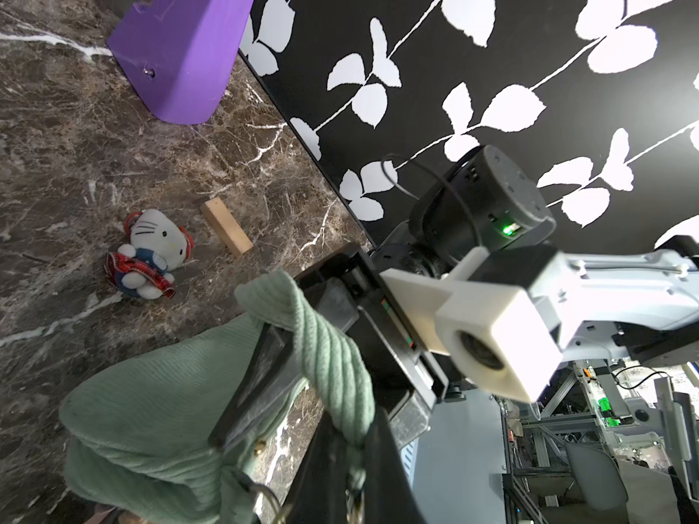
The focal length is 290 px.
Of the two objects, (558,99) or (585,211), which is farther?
(585,211)

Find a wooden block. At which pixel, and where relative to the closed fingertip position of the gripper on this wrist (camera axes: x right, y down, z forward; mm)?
(225,227), offset (-161, -90, 284)

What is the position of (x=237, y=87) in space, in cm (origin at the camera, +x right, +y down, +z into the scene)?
(-20.0, -29.3, 52.3)

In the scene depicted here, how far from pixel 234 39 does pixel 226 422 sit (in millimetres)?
400

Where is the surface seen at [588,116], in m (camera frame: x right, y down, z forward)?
(0.435, -0.247, 0.516)

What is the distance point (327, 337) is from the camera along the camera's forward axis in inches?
3.35

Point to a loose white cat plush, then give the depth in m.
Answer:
(148, 254), 0.278 m

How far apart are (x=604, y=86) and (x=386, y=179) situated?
1.378ft

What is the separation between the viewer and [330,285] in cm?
14.3

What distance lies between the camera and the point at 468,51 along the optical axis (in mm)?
524

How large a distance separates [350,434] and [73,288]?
29.8cm

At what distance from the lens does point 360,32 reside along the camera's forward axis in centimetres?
56.2

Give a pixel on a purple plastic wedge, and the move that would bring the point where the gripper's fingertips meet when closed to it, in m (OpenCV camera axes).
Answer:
(180, 58), offset (-0.194, -0.265, 0.237)

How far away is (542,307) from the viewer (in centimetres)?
9.4

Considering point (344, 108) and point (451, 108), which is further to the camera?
point (344, 108)

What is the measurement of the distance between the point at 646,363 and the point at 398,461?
14.22 inches

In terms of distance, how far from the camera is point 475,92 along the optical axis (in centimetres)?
55.3

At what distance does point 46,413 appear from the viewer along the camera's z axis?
0.222 metres

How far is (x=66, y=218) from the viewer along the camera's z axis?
0.890 ft

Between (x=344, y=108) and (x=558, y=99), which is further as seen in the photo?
(x=344, y=108)
